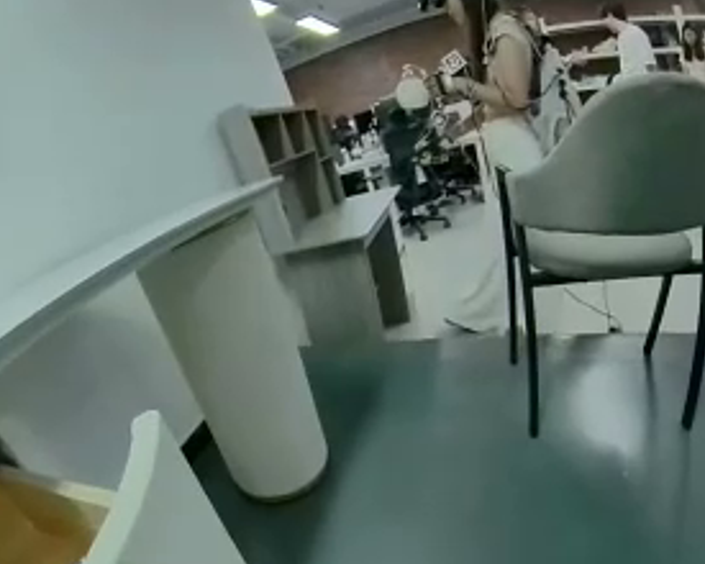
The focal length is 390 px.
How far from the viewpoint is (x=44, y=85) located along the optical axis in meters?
0.819

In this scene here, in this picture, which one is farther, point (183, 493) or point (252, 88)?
point (252, 88)

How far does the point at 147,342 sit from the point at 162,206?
1.513 feet

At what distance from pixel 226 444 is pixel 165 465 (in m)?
0.802

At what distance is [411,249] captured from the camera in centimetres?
357.2

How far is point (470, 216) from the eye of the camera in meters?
4.199

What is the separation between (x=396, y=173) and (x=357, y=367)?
2.670 m

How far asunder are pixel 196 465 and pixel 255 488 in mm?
328

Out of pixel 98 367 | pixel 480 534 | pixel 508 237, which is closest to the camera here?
pixel 480 534

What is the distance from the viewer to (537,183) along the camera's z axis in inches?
32.65

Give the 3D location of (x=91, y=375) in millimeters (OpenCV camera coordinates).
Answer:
(-663, 222, 821)

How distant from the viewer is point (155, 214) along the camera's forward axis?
114.1 cm

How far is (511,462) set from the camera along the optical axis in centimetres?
94.0

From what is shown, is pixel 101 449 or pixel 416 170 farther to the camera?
pixel 416 170

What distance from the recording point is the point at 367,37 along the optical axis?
5.601 m

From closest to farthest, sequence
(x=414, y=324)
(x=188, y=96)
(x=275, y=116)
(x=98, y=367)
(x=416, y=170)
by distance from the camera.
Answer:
(x=98, y=367)
(x=188, y=96)
(x=275, y=116)
(x=414, y=324)
(x=416, y=170)

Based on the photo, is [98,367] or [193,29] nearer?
[98,367]

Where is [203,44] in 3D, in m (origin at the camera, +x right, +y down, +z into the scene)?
(-0.566, -1.075, 1.572)

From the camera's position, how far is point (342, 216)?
1.989 m

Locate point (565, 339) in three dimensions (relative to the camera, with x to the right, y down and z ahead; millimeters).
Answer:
(770, 173, 1415)

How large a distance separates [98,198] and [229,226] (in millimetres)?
521

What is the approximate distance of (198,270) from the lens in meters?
0.711

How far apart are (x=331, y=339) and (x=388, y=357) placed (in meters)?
0.350
